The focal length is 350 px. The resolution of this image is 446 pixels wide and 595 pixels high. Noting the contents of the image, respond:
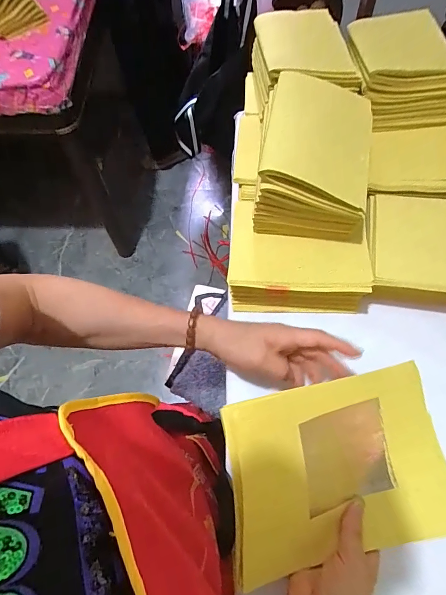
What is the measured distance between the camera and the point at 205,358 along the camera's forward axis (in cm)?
60.3

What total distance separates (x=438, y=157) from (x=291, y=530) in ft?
1.592

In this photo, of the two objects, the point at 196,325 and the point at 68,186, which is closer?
the point at 196,325

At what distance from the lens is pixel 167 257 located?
156.2 centimetres

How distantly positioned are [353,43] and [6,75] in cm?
75.4

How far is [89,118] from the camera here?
67.32 inches

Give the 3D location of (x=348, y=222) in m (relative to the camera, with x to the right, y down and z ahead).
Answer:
(0.138, -0.083, 0.386)

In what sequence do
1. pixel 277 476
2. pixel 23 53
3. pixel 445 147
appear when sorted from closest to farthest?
pixel 277 476 → pixel 445 147 → pixel 23 53

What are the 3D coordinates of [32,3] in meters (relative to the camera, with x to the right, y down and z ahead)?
(-0.448, -0.689, 0.819)

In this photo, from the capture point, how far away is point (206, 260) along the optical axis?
1494 mm

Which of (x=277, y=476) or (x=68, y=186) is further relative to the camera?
(x=68, y=186)

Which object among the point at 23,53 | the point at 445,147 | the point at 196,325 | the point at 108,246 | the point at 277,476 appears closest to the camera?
the point at 277,476

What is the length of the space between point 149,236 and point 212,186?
1.350ft

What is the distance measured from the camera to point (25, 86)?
80.1 cm

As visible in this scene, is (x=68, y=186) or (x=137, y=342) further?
(x=68, y=186)

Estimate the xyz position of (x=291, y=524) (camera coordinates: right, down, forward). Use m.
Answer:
(0.060, 0.198, 0.304)

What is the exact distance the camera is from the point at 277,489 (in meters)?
0.302

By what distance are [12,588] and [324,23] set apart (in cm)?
68.8

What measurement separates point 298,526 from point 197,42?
1442 mm

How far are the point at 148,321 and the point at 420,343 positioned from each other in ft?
1.196

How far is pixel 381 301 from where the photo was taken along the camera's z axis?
1.506ft

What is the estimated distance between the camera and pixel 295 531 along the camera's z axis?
30.4cm

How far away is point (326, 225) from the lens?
399 millimetres
